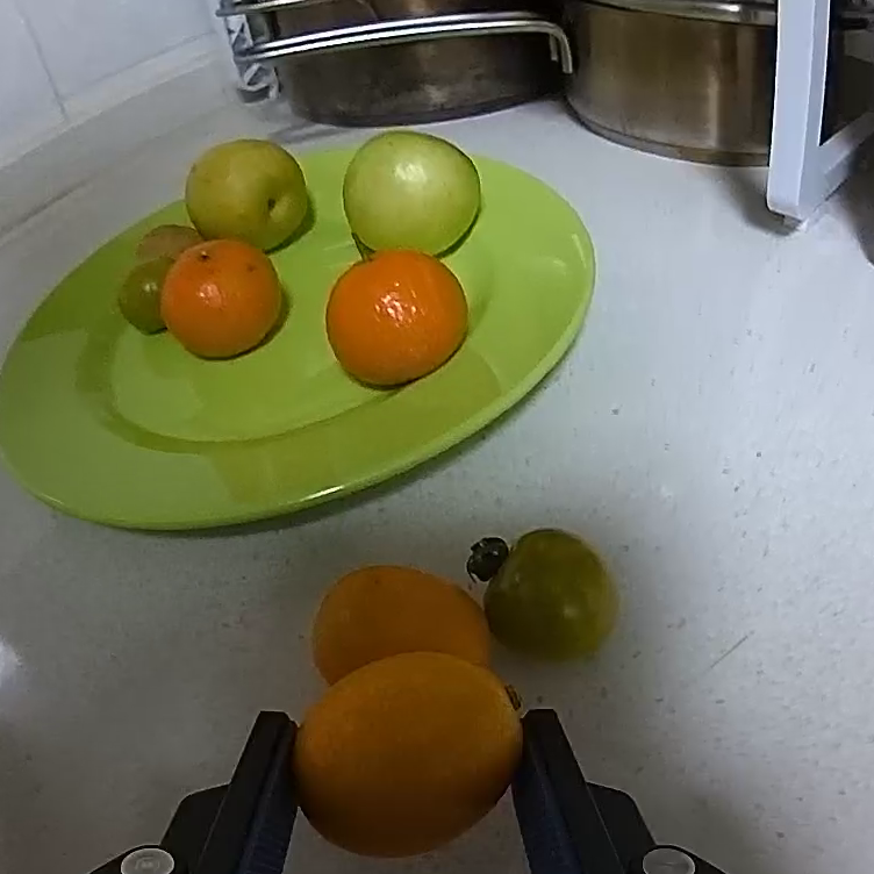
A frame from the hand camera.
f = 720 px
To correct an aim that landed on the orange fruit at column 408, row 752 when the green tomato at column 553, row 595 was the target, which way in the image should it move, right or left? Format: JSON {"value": "right"}
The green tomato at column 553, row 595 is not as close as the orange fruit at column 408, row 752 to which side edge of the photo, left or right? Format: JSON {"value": "left"}
